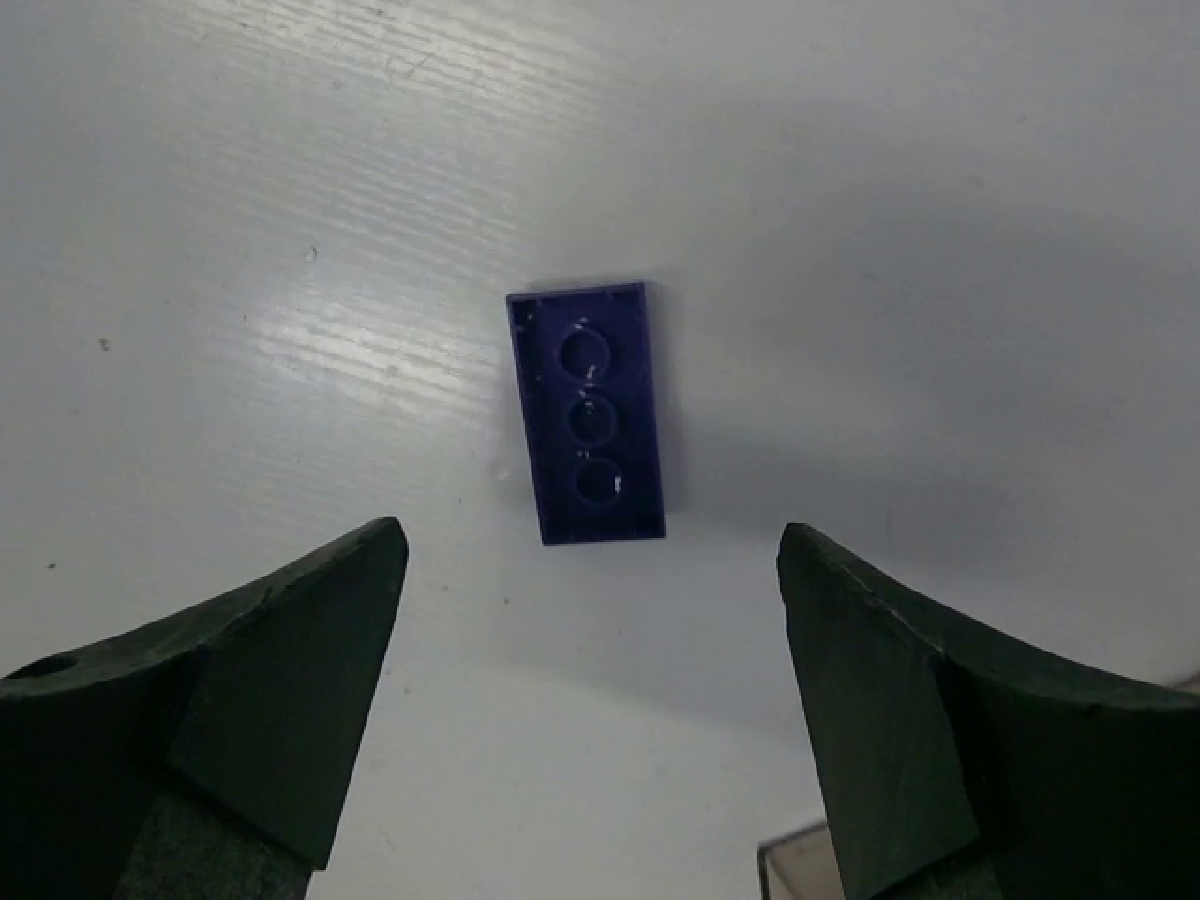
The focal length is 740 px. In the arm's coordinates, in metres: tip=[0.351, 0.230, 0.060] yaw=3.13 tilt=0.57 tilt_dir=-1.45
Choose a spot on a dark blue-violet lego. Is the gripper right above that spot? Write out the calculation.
Dark blue-violet lego: pixel (591, 413)
Where the gripper would land: (608, 473)
Gap right in the image ≈ -0.003 m
Gap up in the image ≈ 0.016 m
Image right, in the arm's axes = (cos(yaw), sin(yaw)) = (cos(3.13), sin(3.13)) = (-1.000, 0.012)
Image up, in the arm's axes = (-sin(yaw), cos(yaw)) = (-0.012, -1.000)
Move = gap right · image right + gap up · image up = -0.003 · (-1.000, 0.012) + 0.016 · (-0.012, -1.000) = (0.003, -0.016) m
New position = tip + move = (0.351, 0.230) + (0.003, -0.016) = (0.354, 0.214) m
Distance to move = √(0.003² + (-0.016)²) = 0.016 m
Lined up (within 0.02 m)? 0.016 < 0.02, so yes
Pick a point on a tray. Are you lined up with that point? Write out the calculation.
Tray: pixel (797, 872)
Where the gripper would land: (608, 473)
Gap right in the image ≈ 0.061 m
Gap up in the image ≈ -0.141 m
Image right, in the arm's axes = (cos(yaw), sin(yaw)) = (cos(3.13), sin(3.13)) = (-1.000, 0.012)
Image up, in the arm's axes = (-sin(yaw), cos(yaw)) = (-0.012, -1.000)
Move = gap right · image right + gap up · image up = 0.061 · (-1.000, 0.012) + (-0.141) · (-0.012, -1.000) = (-0.059, 0.142) m
New position = tip + move = (0.351, 0.230) + (-0.059, 0.142) = (0.292, 0.372) m
Distance to move = √((-0.059)² + 0.142²) = 0.154 m
Lined up (within 0.02 m)? 0.154 ≥ 0.02, so no
